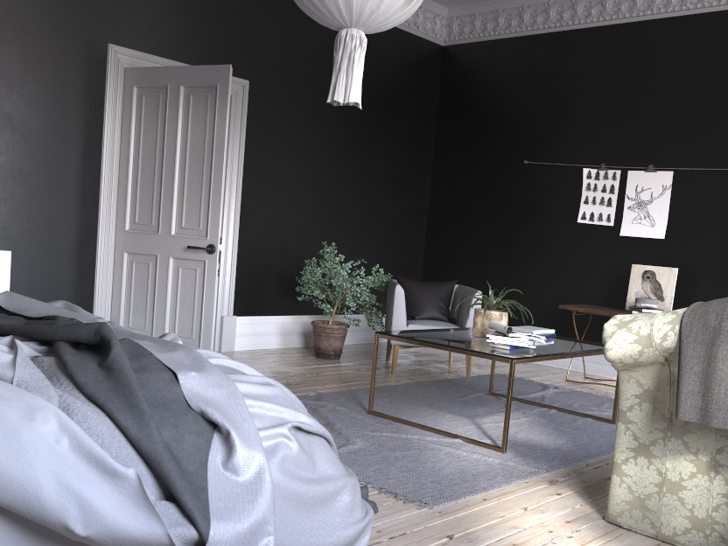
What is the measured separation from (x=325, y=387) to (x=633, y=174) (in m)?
3.84

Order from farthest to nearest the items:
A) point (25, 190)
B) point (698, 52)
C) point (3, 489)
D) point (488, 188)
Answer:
point (488, 188), point (698, 52), point (25, 190), point (3, 489)

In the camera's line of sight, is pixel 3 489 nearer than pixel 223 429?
Yes

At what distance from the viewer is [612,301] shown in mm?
7716

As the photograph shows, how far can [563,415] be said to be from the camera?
222 inches

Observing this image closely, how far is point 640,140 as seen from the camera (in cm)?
758

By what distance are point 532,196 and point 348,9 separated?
4.90m

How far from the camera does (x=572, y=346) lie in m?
5.25

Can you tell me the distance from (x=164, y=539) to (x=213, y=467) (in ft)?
0.95

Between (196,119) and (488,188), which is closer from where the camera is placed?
(196,119)

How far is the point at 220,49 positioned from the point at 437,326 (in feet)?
10.3

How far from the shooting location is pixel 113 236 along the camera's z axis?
6482 mm

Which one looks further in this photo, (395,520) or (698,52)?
(698,52)

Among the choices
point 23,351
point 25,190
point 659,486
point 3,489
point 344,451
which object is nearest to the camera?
point 3,489

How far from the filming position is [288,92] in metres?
7.68

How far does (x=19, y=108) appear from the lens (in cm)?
587

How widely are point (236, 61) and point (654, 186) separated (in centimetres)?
412

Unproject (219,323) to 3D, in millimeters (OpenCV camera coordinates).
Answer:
(-1358, 474, 7321)

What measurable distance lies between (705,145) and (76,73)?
5482mm

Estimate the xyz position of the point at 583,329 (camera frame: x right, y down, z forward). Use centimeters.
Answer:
(226, 58, 793)

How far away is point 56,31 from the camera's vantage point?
602 centimetres

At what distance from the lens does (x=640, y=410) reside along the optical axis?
328cm

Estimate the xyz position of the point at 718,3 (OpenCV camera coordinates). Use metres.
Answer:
(3.23, -2.46, 7.08)
